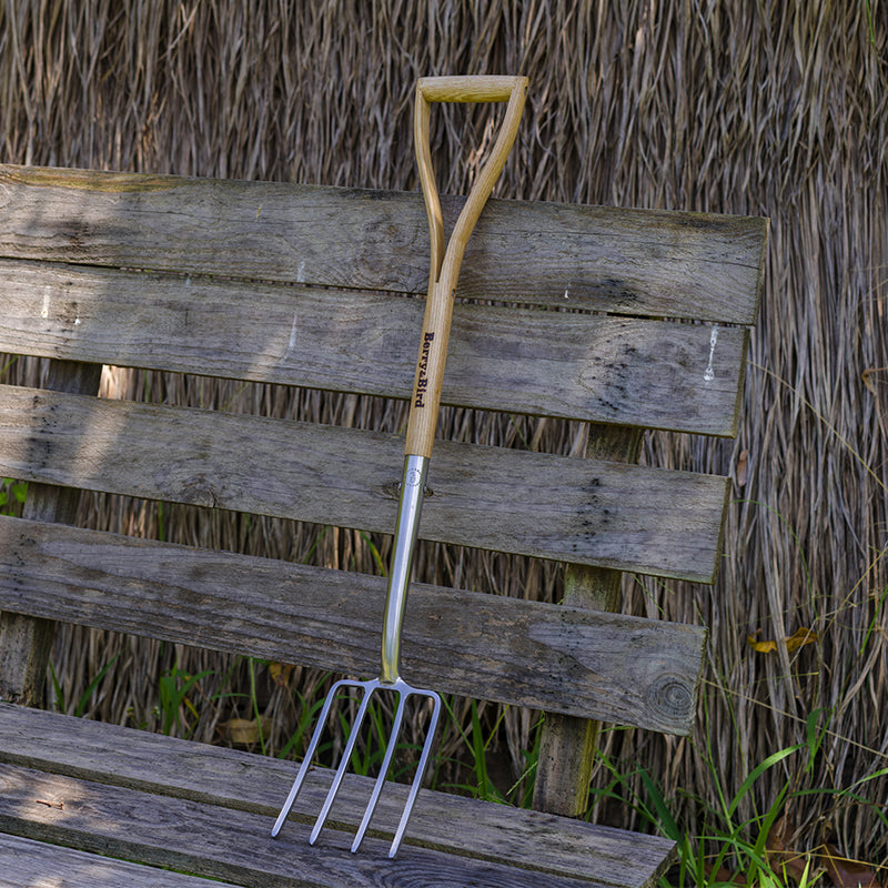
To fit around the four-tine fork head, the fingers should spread 0.14 metres.
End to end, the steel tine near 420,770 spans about 0.19 metres.
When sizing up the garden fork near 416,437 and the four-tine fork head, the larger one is the garden fork.
